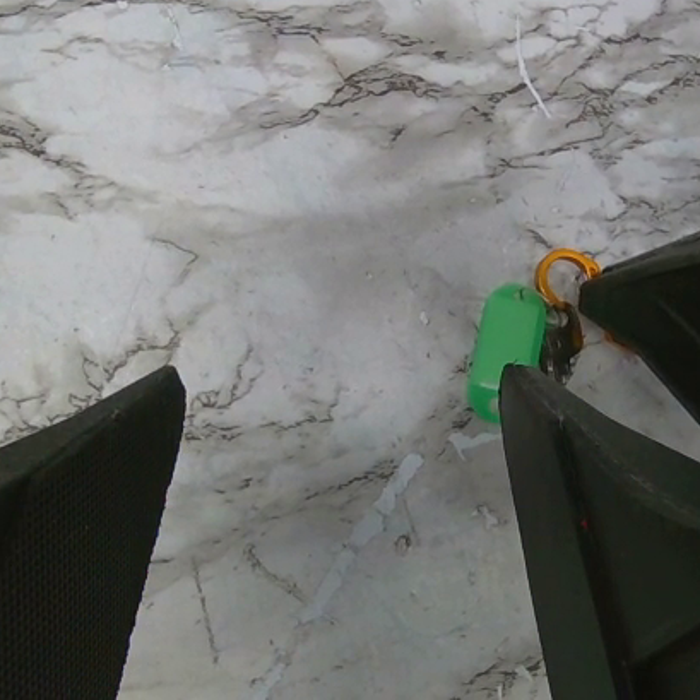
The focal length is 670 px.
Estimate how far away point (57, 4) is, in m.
0.228
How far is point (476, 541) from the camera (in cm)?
22.2
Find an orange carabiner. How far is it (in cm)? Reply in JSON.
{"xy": [570, 255], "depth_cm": 24.1}
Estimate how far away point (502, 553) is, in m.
0.222
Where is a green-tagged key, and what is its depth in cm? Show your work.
Location: (514, 314)
Edge pixels: (491, 422), (522, 287)
Span in pixels = √((522 - 491)² + (422 - 287)²) = 139 px
True span ≈ 4.8 cm
Distance = focal length · true span / span in pixels = 670 · 4.8 / 139 = 23.1 cm
